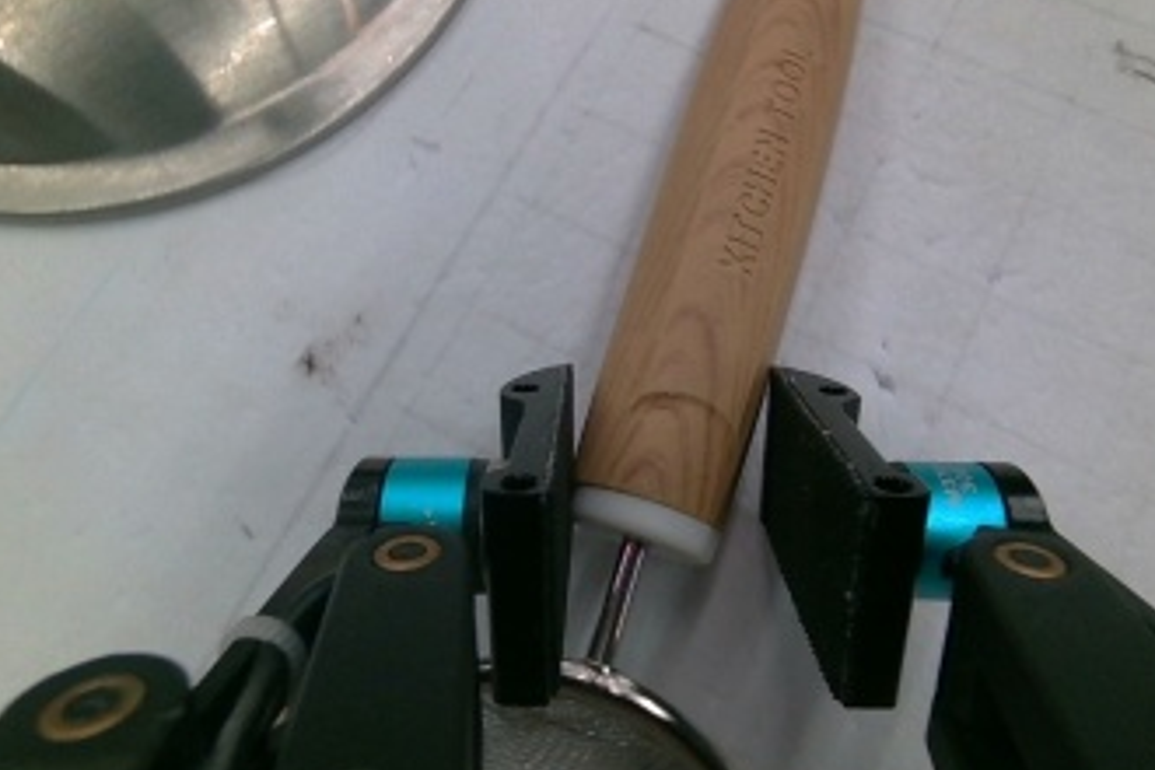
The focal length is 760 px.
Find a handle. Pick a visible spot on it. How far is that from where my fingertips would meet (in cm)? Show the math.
Where the fingertips would meet: pixel (663, 446), depth ≈ 11.4 cm
Handle: pixel (694, 341), depth ≈ 9.6 cm
Forward = object depth - fingertip depth = 9.6 - 11.4 = -1.8 cm
Right of the fingertips ≈ 0.2 cm
Down from the fingertips ≈ -1.4 cm
Distance = sqrt(forward^2 + right^2 + down^2) = sqrt((-1.8)^2 + 0.2^2 + (-1.4)^2) = 2.3 cm
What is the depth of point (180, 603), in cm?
11.1
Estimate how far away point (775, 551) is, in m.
0.107
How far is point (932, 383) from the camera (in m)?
0.117
